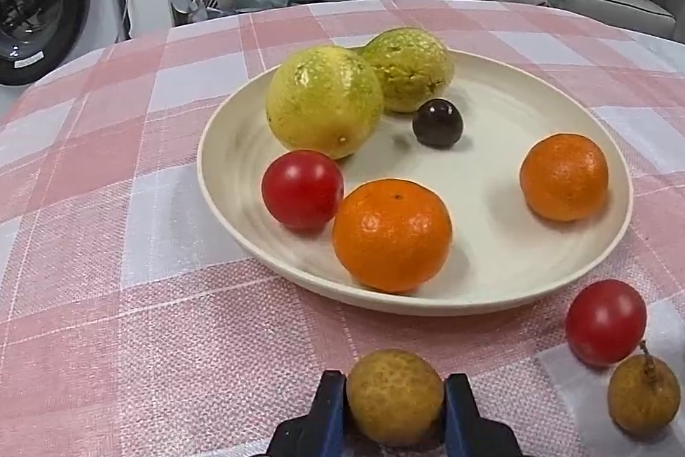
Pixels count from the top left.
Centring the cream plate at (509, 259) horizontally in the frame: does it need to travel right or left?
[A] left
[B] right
A
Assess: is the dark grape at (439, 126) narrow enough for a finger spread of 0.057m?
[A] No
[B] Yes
B
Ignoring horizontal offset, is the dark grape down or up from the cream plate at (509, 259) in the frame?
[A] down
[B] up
B
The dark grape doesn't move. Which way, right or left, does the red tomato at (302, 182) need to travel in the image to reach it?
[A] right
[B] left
A
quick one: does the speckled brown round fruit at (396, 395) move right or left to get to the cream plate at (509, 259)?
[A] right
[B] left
A
